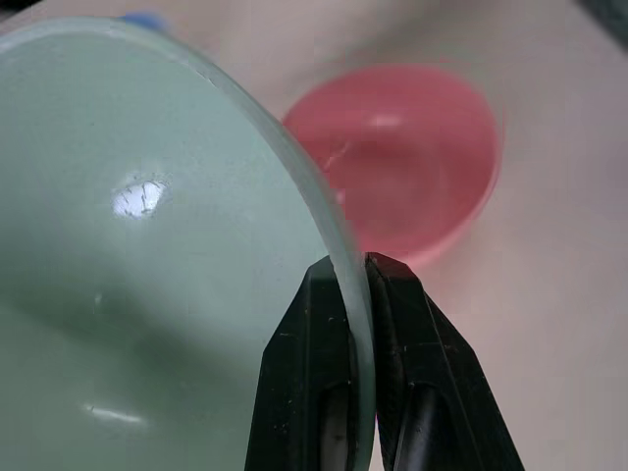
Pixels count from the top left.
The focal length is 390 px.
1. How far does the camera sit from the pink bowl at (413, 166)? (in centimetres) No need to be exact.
About 24 centimeters.
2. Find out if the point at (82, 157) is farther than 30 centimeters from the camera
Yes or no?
No.
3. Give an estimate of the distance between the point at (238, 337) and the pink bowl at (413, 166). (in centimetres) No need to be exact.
About 17 centimeters.
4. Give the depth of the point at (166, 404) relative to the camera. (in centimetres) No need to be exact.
About 13 centimeters.
